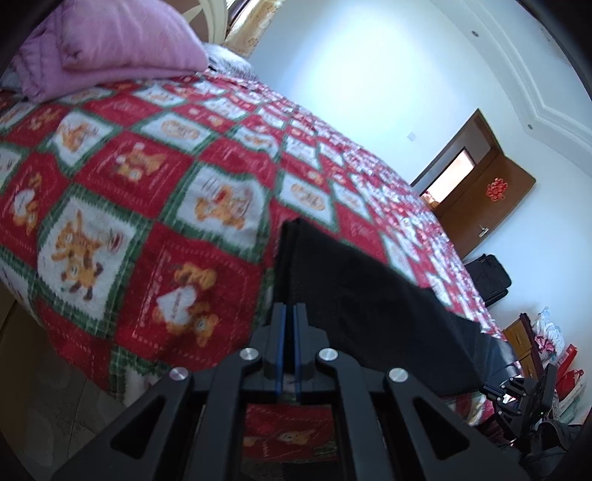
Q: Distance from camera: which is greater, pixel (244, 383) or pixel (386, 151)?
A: pixel (386, 151)
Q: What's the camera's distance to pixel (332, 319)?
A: 166 mm
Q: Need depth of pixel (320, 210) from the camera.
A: 286 mm
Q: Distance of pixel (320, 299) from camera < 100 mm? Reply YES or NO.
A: NO
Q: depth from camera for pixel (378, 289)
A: 219 mm
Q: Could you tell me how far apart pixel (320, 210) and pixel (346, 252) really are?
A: 91 mm
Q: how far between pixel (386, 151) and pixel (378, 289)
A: 2599 mm
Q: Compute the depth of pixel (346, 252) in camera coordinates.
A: 214 mm
